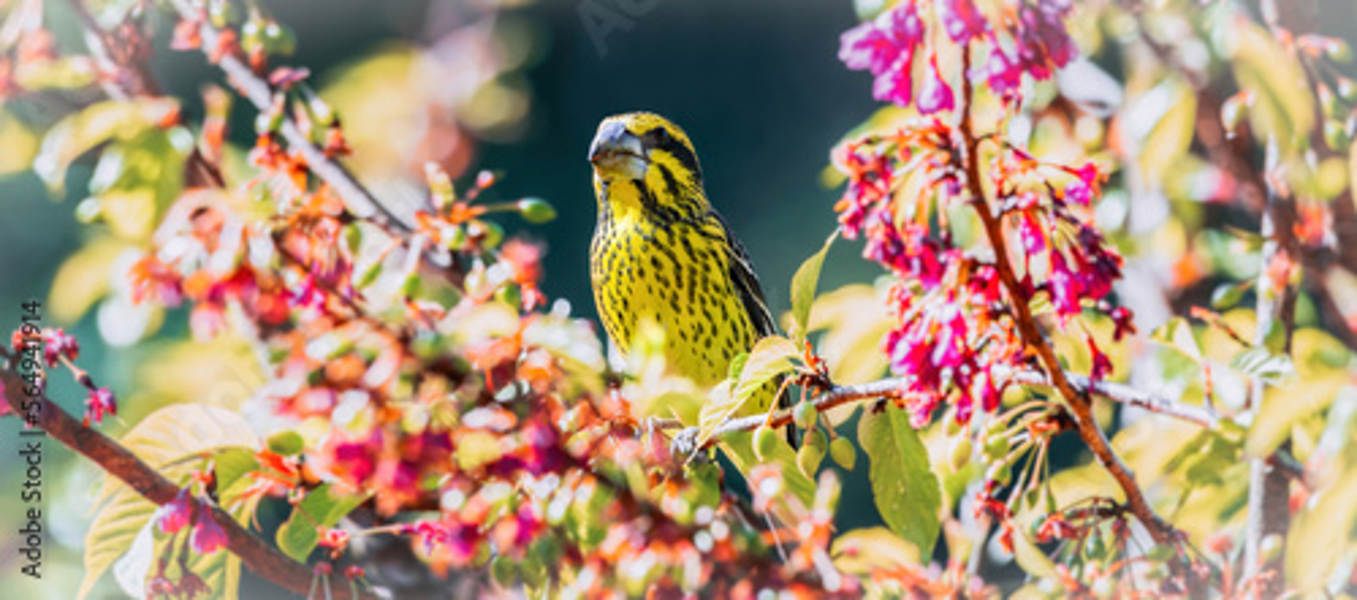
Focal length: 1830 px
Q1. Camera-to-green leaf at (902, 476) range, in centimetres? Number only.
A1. 73.0

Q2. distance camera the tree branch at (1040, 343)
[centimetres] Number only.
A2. 62.8

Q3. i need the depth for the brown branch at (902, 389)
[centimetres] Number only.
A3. 66.6

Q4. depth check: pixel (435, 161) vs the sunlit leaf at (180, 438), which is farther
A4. pixel (435, 161)

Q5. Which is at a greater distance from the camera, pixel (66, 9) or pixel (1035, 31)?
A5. pixel (66, 9)

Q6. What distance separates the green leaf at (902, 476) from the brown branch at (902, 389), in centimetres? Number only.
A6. 7.5

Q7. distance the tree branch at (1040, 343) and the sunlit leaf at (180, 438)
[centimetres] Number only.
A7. 38.8

